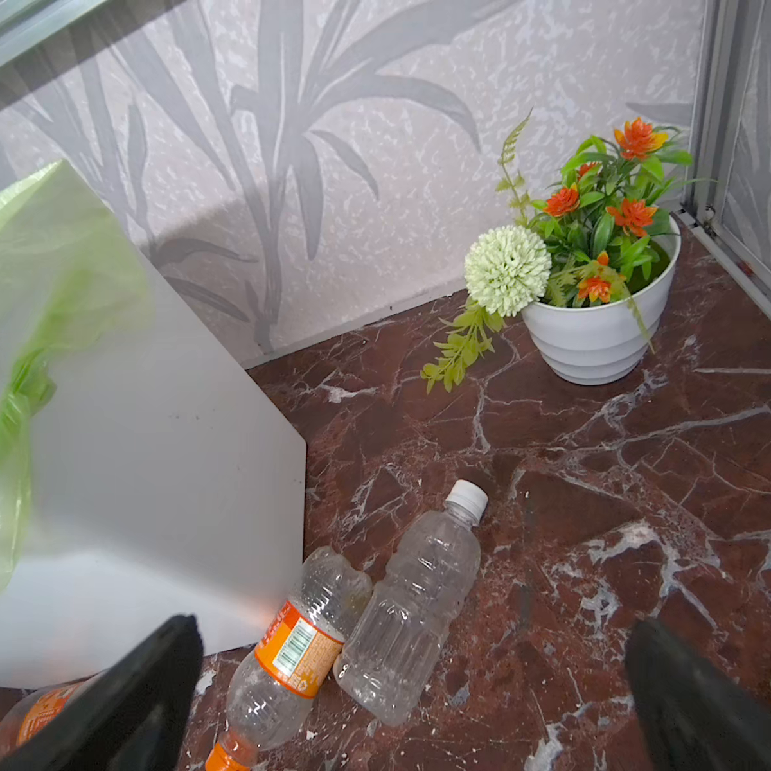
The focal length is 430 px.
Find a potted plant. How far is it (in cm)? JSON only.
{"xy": [579, 268], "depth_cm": 30.6}
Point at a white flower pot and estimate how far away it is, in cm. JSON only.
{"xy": [592, 344], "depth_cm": 35.0}
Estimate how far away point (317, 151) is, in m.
0.476
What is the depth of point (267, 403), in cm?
43.8
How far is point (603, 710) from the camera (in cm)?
27.9
